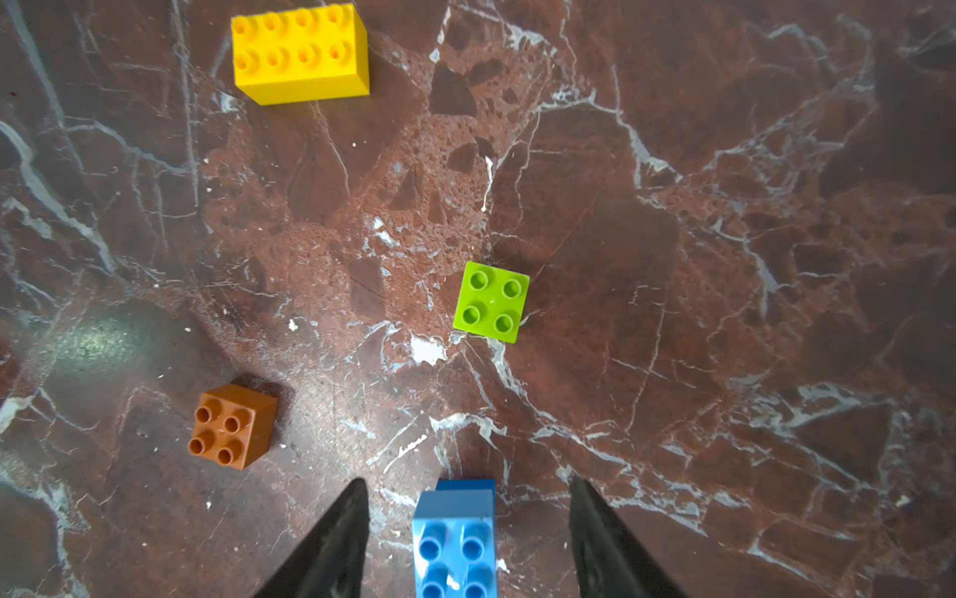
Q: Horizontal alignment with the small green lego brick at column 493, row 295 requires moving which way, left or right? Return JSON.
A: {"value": "right"}
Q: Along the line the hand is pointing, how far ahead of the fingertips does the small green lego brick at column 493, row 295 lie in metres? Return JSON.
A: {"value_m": 0.085}
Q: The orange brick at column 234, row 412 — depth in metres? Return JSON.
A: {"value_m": 0.176}
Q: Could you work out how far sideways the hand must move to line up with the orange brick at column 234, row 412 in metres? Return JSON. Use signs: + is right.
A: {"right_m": -0.123}
